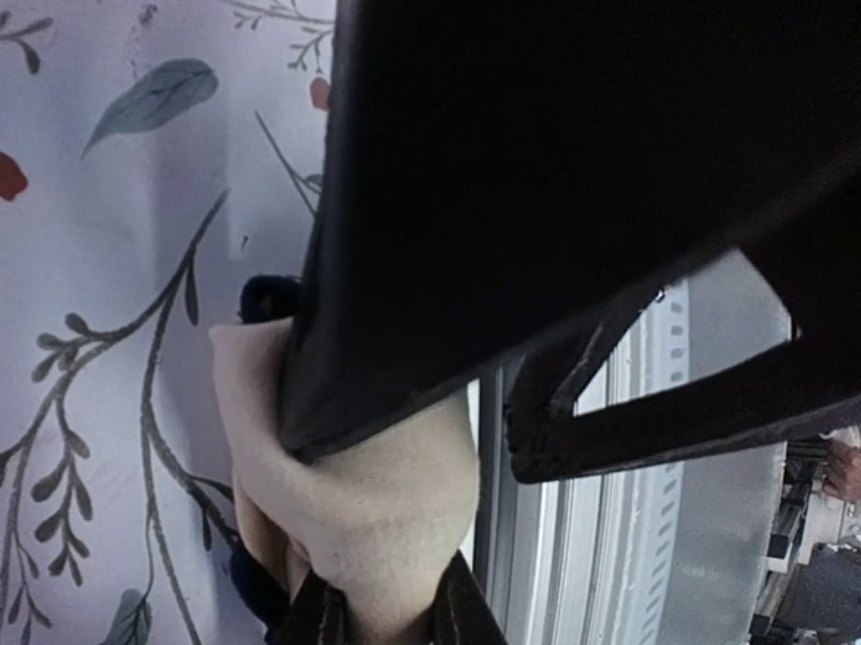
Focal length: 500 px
<question>What horizontal-and-vertical displacement aligns the gripper with the beige cloth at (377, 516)?</question>
<answer>Left by 0.2 cm and up by 3.2 cm.</answer>
